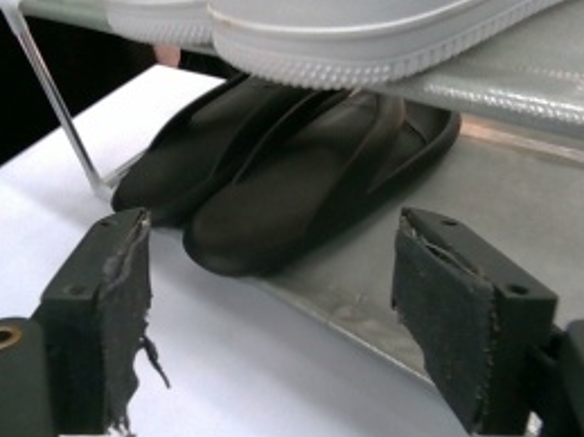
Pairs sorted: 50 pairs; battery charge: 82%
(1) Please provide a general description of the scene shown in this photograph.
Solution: A pair of dark slip-on shoes rests on the lower level of a rack with a metal frame, while pale footwear sits on the level above. The rack stands on a white surface. Two black gripper jaws with worn, ragged padding extend into the view from the left and right.
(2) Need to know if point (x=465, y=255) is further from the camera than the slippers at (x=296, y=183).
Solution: no
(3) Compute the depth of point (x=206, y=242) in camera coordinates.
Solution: 343 mm
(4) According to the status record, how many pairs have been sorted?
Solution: The record states that 50 pairs have been sorted.
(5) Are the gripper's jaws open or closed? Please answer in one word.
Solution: Open
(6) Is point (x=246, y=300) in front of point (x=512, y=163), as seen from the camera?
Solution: yes
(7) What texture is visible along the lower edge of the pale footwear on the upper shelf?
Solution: Small, ridged bumps
